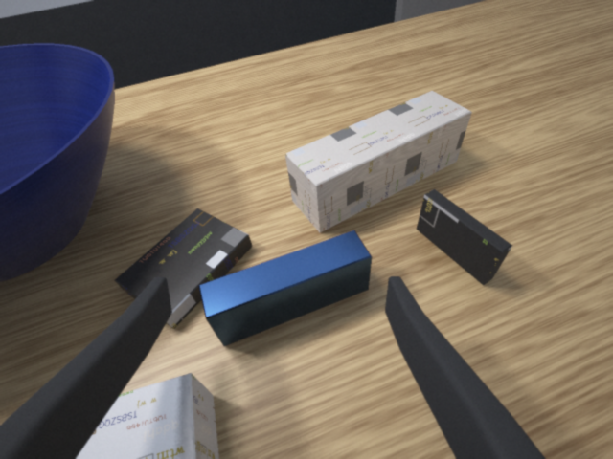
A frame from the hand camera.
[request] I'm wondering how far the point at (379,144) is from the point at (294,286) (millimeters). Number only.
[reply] 118
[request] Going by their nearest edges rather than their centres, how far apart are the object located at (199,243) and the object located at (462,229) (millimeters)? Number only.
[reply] 117
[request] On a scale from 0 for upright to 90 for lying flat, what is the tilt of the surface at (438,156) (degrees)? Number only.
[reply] 0
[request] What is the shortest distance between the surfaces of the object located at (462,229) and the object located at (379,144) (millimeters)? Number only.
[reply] 36
